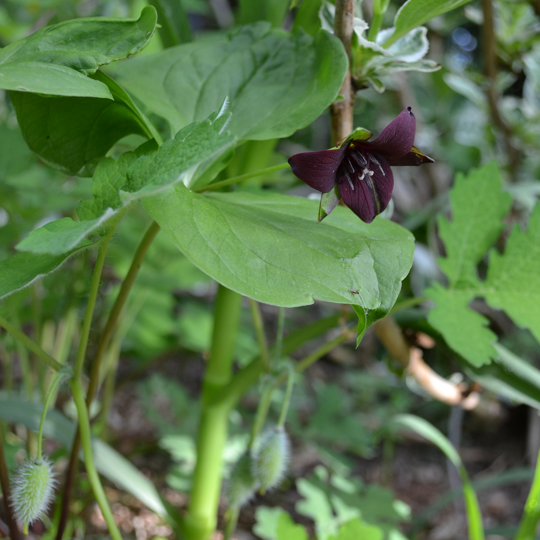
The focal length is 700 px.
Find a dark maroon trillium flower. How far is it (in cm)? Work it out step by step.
Location: (362, 166)
Edges: (314, 188), (413, 142)
Apparent span = √((413 - 314)² + (188 - 142)²) = 109 px
Physical span ≈ 4.0 cm
Distance from the camera = focal length × physical span / apparent span = 700 × 4.0 / 109 = 25.7 cm
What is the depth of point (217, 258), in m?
0.23
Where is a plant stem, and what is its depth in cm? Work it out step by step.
Location: (90, 306)
Edges: (75, 378), (111, 228)
Apparent span = √((111 - 75)² + (378 - 228)²) = 154 px
Physical span ≈ 5.4 cm
Distance from the camera = focal length × physical span / apparent span = 700 × 5.4 / 154 = 24.5 cm
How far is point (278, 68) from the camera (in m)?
0.30
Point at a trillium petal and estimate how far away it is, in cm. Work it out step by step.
Location: (368, 190)
Edges: (352, 211), (388, 165)
Apparent span = √((388 - 352)² + (211 - 165)²) = 58 px
Physical span ≈ 2.2 cm
Distance from the camera = focal length × physical span / apparent span = 700 × 2.2 / 58 = 26.6 cm
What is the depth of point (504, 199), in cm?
33.4
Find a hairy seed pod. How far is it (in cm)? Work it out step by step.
Location: (33, 490)
Edges: (25, 527), (40, 459)
Apparent span = √((40 - 25)² + (527 - 459)²) = 70 px
Physical span ≈ 2.5 cm
Distance from the camera = focal length × physical span / apparent span = 700 × 2.5 / 70 = 25.0 cm
